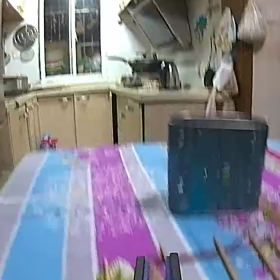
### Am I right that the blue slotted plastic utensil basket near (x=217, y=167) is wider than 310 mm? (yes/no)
No.

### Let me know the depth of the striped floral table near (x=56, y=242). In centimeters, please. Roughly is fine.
Around 39 cm.

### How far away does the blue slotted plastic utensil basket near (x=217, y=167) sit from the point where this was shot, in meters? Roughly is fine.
Around 0.44 m.

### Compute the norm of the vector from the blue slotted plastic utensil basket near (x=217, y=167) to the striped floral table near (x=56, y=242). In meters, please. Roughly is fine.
Around 0.25 m.

